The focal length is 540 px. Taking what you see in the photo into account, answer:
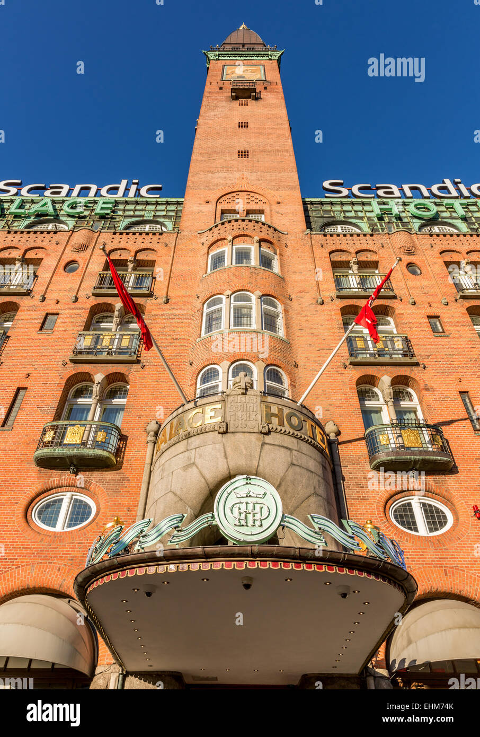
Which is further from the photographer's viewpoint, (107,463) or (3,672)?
(107,463)

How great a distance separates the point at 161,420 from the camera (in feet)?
74.9

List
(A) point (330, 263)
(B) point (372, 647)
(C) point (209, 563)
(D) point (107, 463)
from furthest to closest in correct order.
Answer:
(A) point (330, 263) > (D) point (107, 463) > (B) point (372, 647) > (C) point (209, 563)

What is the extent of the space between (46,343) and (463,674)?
2198 cm

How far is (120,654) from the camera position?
15219 millimetres

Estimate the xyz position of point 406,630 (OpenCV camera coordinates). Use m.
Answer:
(5.07, 7.97, 16.31)

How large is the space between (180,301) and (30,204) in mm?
16648

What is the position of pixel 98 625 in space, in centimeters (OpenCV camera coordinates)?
(-377, 684, 1427)

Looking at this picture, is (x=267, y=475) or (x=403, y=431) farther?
(x=403, y=431)

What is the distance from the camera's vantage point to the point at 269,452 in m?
17.5

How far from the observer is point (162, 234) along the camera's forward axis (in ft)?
110

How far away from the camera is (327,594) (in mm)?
13062

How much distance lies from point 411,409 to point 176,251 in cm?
1649

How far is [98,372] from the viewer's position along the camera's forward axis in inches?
982

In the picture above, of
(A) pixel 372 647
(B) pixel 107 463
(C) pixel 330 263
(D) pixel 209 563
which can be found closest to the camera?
(D) pixel 209 563

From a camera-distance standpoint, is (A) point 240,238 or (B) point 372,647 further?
(A) point 240,238

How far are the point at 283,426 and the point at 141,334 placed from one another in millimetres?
7107

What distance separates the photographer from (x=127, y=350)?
25859 millimetres

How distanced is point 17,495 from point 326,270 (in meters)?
20.2

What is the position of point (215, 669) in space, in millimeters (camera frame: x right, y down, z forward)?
(-720, 9001, 16031)

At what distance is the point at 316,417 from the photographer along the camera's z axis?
835 inches

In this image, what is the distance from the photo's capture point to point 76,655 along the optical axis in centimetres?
1583
